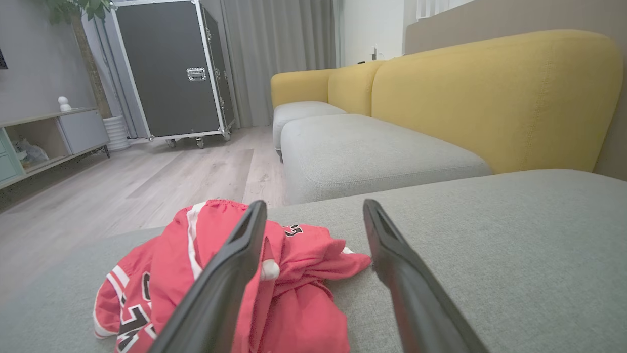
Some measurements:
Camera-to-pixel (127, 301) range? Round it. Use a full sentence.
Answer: The estimated depth of pixel (127, 301) from the camera is 19 centimeters.
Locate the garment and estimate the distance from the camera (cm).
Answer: (293, 278), 20 centimeters
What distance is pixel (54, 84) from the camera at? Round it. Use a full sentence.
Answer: Pixel (54, 84) has a depth from the camera of 220 centimeters.
